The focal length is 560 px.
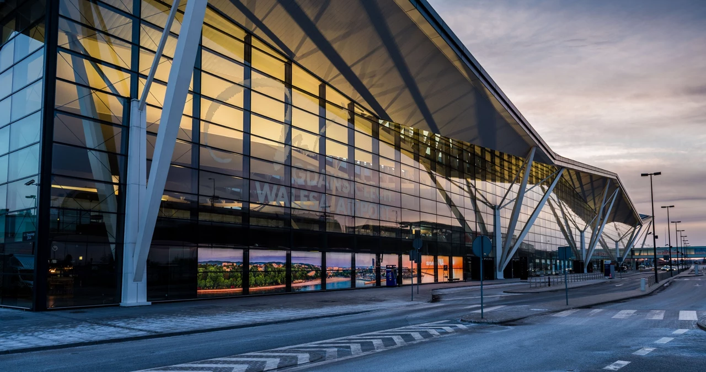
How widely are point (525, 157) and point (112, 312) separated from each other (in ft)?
154

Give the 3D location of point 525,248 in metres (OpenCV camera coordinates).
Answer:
(21.27, 7.70, 69.31)

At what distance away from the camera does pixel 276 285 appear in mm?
32812

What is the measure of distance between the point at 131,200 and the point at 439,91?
2162 centimetres

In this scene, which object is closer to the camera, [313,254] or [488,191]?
[313,254]

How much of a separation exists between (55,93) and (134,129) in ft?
11.2

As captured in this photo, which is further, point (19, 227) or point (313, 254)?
point (313, 254)

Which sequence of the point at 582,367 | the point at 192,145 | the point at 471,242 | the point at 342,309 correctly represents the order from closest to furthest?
the point at 582,367
the point at 342,309
the point at 192,145
the point at 471,242

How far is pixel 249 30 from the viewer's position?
105 feet

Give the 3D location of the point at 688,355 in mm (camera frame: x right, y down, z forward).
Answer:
(6774, 3423, 11375)

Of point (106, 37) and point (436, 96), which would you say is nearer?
point (106, 37)

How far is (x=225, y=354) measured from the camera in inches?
463

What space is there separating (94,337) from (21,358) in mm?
2724

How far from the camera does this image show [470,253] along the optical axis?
56500 mm

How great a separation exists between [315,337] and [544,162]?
5238 cm

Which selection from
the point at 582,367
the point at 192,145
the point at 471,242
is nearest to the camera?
the point at 582,367

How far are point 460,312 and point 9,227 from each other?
63.0 ft

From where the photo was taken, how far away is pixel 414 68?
113ft

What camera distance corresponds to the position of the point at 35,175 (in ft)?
74.2

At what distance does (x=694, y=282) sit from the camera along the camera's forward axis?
169 feet

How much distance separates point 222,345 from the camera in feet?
42.7

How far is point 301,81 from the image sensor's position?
36.1 m

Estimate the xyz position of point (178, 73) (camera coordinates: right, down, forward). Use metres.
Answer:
(-6.45, -4.18, 20.88)
